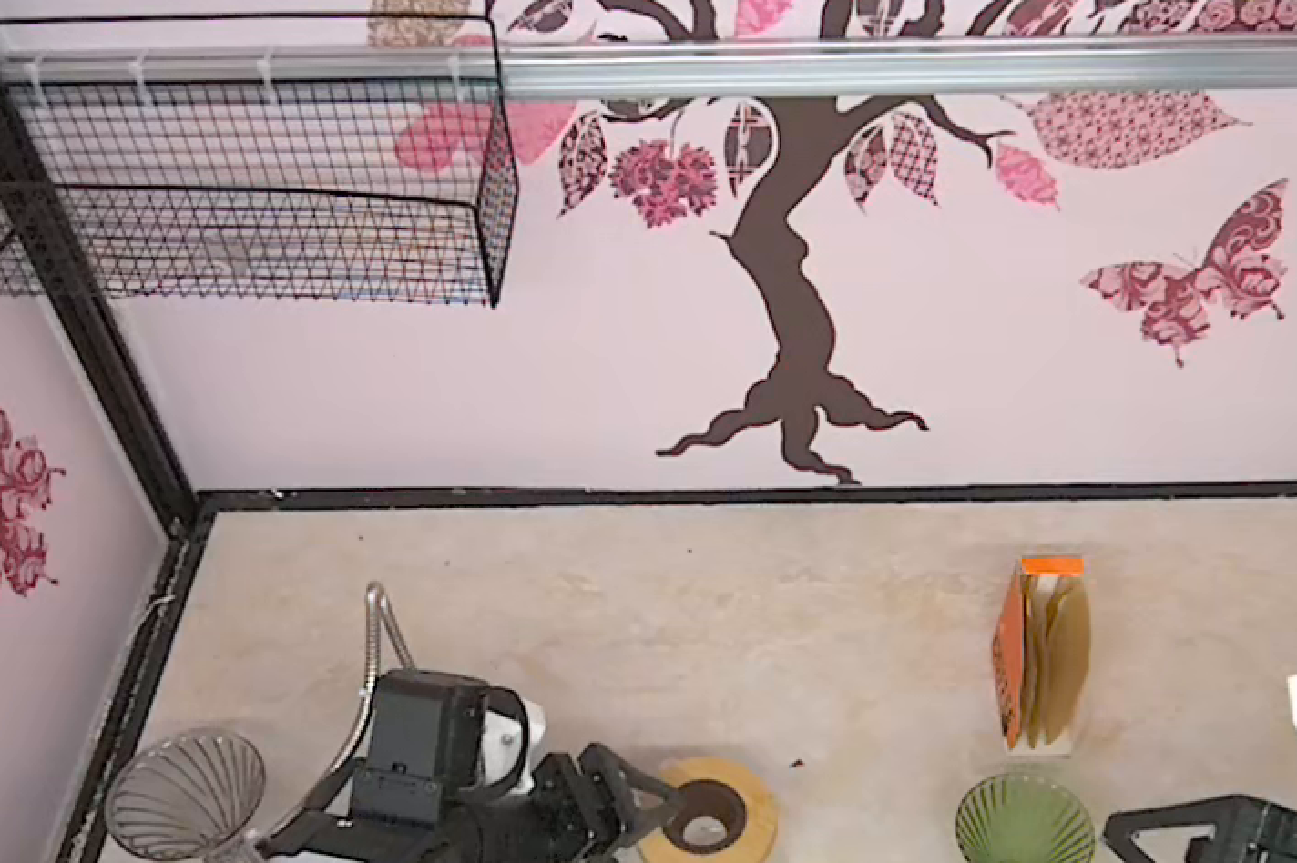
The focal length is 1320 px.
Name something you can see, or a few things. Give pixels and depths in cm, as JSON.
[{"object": "brown paper filter stack holder", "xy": [1041, 641], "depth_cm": 103.2}, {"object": "grey ribbed glass dripper", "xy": [177, 800], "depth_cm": 96.8}]
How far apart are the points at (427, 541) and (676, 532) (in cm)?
22.7
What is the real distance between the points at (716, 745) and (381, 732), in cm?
39.9
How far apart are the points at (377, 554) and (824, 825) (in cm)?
48.4
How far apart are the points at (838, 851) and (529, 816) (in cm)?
30.0
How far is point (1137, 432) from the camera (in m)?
1.230
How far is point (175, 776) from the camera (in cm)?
96.7
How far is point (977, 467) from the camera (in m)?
1.259
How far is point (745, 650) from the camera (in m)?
1.120
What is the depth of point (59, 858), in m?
1.044
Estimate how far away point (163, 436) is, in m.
1.184
